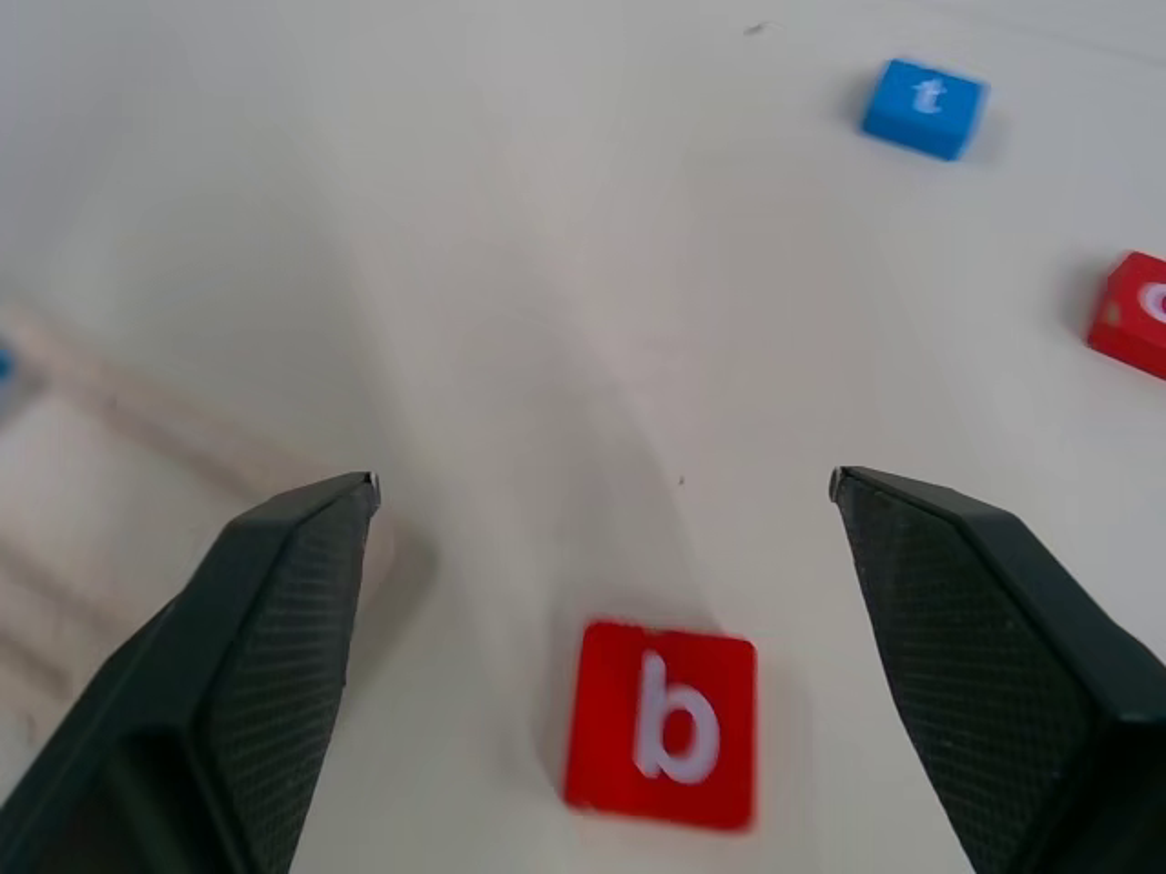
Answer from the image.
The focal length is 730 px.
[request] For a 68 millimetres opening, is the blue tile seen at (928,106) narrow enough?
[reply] Yes.
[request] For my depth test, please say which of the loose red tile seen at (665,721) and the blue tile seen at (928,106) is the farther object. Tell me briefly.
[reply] The blue tile is the more distant one.
